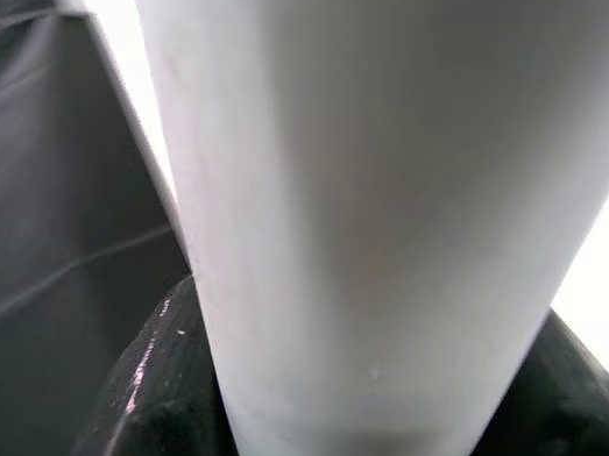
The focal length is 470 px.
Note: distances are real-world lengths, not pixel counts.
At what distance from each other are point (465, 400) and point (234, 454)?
0.106 feet

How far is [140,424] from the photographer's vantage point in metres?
0.06

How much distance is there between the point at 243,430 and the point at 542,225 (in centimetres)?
4.4

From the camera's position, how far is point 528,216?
0.166 ft

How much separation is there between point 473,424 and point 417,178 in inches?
1.32

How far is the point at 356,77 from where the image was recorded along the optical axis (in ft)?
0.14

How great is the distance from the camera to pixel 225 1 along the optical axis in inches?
1.61

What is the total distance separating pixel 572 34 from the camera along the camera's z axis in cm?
4.1

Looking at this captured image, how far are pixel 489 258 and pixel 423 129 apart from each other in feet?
0.06

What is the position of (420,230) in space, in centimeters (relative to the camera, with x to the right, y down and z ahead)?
(1.2, 0.0, 4.9)

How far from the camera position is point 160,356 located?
0.198ft

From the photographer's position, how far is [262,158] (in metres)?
0.05

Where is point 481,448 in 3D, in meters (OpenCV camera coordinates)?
(0.024, 0.030, 0.064)

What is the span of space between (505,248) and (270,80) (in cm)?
3.1

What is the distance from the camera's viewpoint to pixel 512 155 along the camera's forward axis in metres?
0.05

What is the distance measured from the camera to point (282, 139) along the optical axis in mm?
45

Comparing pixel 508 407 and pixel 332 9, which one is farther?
pixel 508 407

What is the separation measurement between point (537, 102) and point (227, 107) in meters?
0.03

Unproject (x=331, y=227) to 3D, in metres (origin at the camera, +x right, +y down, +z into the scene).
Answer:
(0.003, 0.000, 0.049)
